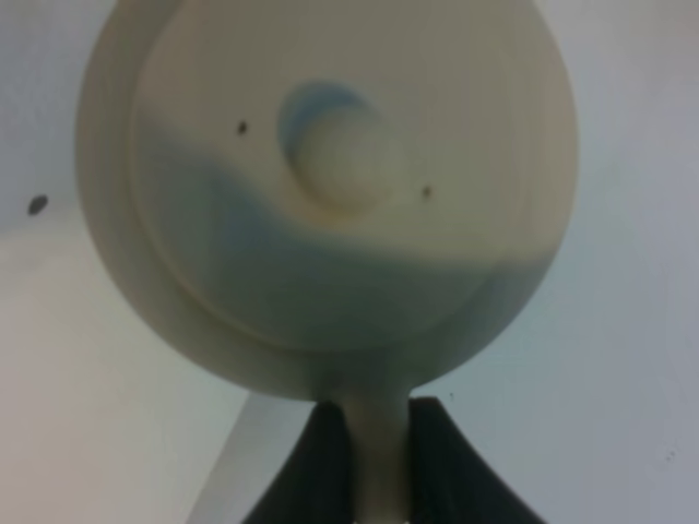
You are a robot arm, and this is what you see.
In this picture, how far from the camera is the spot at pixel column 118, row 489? The spot at pixel column 118, row 489 sits 38 centimeters from the camera.
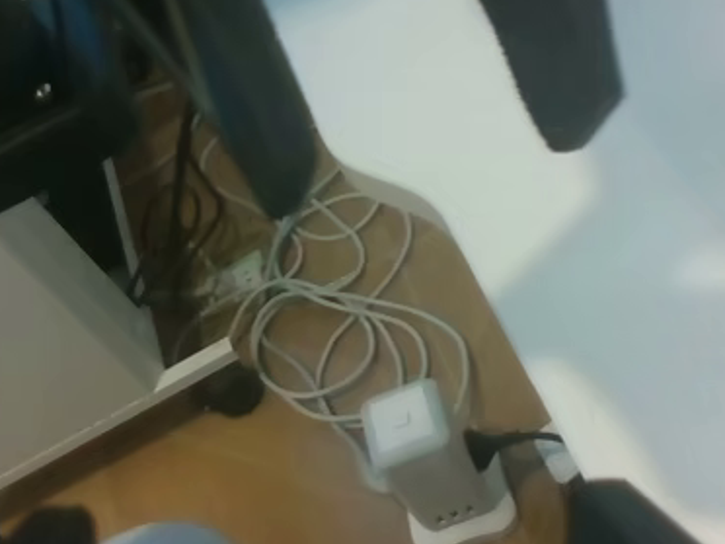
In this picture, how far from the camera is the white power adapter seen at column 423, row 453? The white power adapter seen at column 423, row 453 sits 110 centimeters from the camera.
